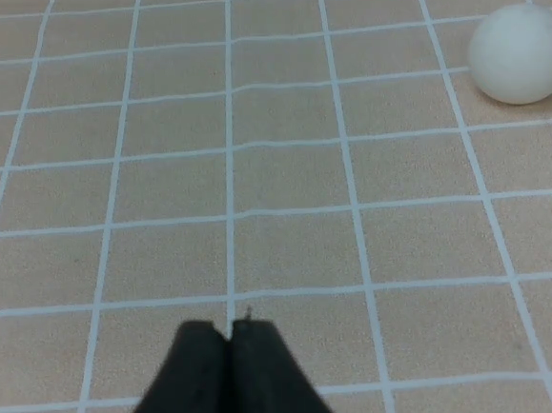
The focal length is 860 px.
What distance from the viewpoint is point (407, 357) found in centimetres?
27.7

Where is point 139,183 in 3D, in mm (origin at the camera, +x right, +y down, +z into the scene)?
(-55, -9, 342)

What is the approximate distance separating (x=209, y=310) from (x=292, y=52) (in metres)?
0.150

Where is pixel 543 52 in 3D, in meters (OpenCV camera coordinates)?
(0.102, -0.059, 0.335)

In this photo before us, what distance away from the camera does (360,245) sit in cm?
31.0

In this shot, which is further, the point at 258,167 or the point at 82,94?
the point at 82,94

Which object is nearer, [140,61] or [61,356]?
[61,356]

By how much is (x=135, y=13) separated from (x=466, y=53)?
0.540ft

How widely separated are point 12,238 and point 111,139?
63 mm

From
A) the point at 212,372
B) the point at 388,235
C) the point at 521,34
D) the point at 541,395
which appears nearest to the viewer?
the point at 212,372

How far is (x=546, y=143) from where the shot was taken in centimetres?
33.9

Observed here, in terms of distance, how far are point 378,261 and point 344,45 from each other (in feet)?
0.427

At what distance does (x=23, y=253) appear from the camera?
0.319 m

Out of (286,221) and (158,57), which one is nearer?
(286,221)

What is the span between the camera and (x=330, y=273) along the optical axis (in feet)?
0.994

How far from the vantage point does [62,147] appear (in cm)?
36.1

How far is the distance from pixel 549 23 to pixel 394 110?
0.067 m

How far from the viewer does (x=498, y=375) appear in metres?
0.271

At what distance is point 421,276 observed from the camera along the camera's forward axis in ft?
0.980

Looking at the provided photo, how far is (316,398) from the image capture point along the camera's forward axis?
0.095 metres

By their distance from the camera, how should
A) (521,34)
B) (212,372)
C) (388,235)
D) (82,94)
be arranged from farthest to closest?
(82,94) → (521,34) → (388,235) → (212,372)

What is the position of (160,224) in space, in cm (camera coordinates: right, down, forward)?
(-4.4, 0.7, 32.5)
